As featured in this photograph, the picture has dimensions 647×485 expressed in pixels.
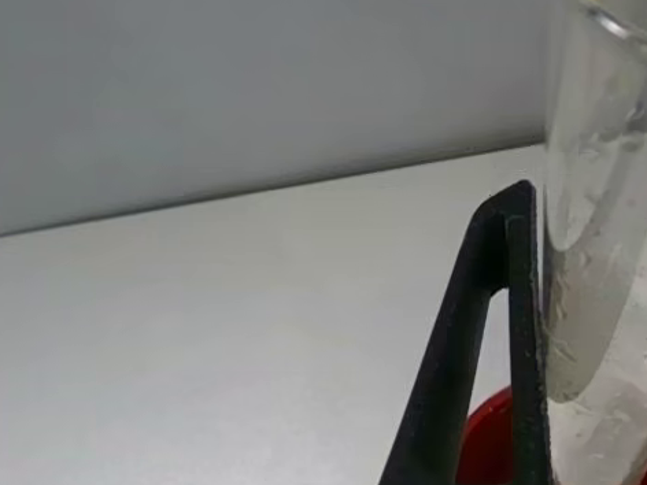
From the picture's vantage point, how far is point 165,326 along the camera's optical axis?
407 mm

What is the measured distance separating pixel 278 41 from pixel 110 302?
0.15 m

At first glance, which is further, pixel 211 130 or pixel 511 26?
pixel 211 130

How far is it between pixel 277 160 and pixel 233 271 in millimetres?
53

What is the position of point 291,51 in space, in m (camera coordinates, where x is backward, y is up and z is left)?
(-0.346, 0.072, 0.010)

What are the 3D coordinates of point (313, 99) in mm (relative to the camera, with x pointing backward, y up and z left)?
(-371, 58, 2)

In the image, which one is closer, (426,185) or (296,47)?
(296,47)

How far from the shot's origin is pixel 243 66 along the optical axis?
35.4 cm

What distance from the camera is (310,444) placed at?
36.2cm

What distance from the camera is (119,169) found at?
1.352 ft

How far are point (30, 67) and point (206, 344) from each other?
12.8 cm

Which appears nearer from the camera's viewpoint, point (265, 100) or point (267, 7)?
point (267, 7)

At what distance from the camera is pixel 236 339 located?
1.290ft

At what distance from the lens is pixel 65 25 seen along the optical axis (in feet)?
1.10

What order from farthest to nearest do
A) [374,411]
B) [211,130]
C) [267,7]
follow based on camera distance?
[211,130] > [374,411] > [267,7]

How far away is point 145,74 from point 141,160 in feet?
0.19

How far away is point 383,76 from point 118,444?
185 mm

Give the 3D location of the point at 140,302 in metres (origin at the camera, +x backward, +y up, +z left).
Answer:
(-0.417, -0.026, 0.077)

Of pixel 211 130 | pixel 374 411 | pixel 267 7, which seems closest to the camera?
pixel 267 7

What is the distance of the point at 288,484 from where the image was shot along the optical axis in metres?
0.36

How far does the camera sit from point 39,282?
43.8 cm

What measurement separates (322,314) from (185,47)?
4.75 inches

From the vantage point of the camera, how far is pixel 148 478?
378 millimetres
